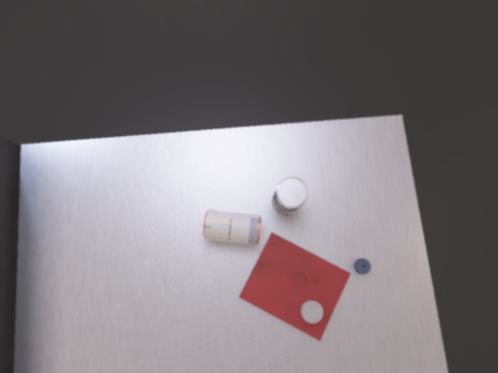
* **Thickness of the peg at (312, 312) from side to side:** 0.046 m
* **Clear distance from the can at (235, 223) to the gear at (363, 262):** 0.222 m
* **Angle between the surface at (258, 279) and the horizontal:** 0°
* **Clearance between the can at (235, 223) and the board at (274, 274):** 0.019 m
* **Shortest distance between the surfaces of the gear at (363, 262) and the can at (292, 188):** 0.174 m
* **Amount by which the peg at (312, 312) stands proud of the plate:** 0.017 m
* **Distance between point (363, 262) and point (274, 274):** 0.199 m
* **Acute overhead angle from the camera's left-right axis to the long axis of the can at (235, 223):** 6°
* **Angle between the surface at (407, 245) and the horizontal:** 0°
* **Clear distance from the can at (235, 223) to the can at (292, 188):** 0.038 m
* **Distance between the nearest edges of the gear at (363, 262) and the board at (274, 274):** 0.013 m
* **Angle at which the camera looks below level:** 78°
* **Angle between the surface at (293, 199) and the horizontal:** 0°
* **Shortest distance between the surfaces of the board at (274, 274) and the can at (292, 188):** 0.046 m
